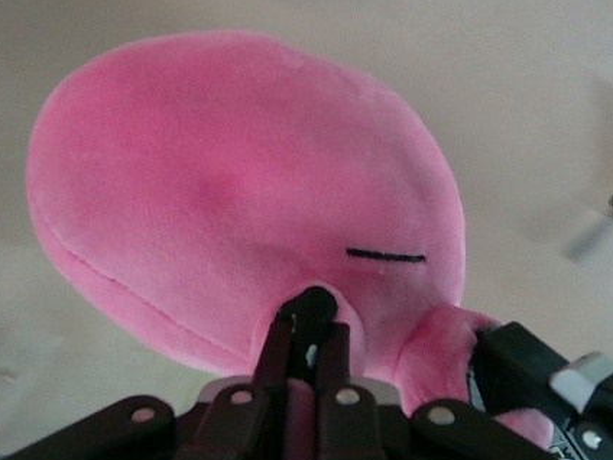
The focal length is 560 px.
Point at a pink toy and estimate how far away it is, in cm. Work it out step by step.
Location: (217, 172)
Opposite edges: (29, 160), (463, 249)
Apparent span = √((463 − 29)² + (249 − 160)²) = 443 px
True span ≈ 13.7 cm
Distance from the camera = focal length × true span / apparent span = 560 × 13.7 / 443 = 17.3 cm
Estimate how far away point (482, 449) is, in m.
0.10
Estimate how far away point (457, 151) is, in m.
0.66
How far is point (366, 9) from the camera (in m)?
0.53
